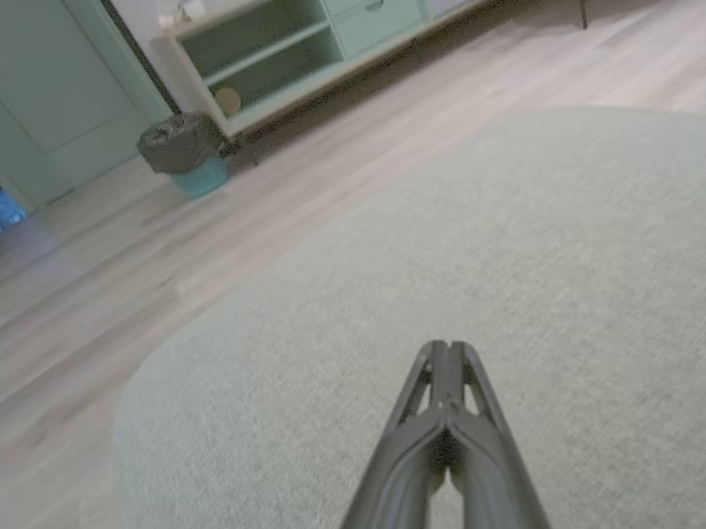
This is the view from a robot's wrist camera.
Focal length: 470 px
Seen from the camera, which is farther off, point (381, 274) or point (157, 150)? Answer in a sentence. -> Of point (381, 274) and point (157, 150), the more remote from the camera is point (157, 150).
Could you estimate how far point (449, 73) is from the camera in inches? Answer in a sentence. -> Point (449, 73) sits 76.7 in from the camera.
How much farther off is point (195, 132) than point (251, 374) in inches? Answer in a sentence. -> How much farther point (195, 132) is than point (251, 374) from the camera: 57.6 in.
